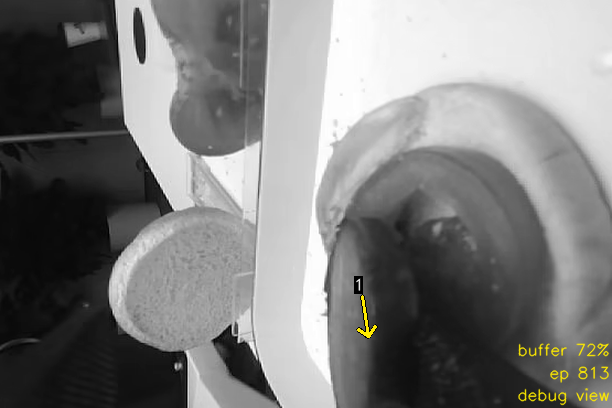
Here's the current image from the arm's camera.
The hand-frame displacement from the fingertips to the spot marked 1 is 2.4 cm right, 0.3 cm up and 0.0 cm back.
